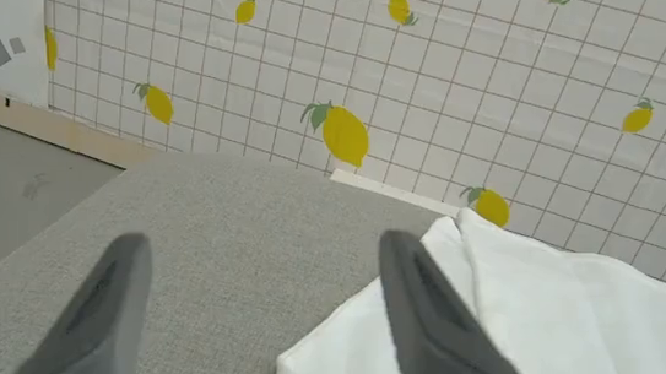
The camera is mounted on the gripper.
range delta the point at column 43, row 175 minus the point at column 415, row 32 - 14.4 cm.
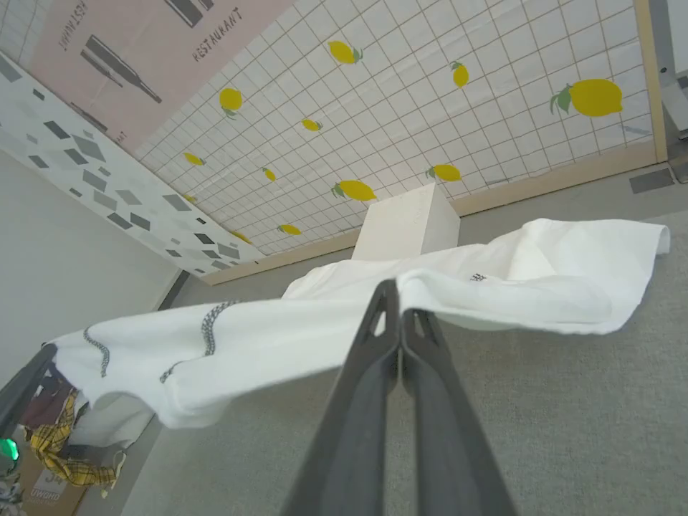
range delta the point at column 107, row 231 minus the point at column 653, row 478 - 174.5 cm.
